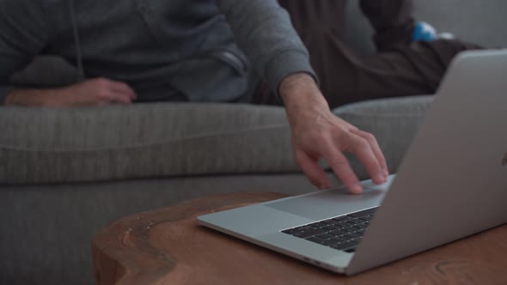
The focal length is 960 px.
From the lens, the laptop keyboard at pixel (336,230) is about 1.1 m away.
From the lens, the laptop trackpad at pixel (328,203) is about 1.2 m away.
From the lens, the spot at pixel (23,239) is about 1.7 m away.
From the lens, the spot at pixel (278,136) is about 1.8 m away.
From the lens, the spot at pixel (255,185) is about 1.8 m away.
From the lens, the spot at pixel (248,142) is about 1.8 m away.
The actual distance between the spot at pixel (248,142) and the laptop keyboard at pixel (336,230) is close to 0.7 m.
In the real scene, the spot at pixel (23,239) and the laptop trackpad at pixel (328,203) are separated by 0.7 m, point to point.
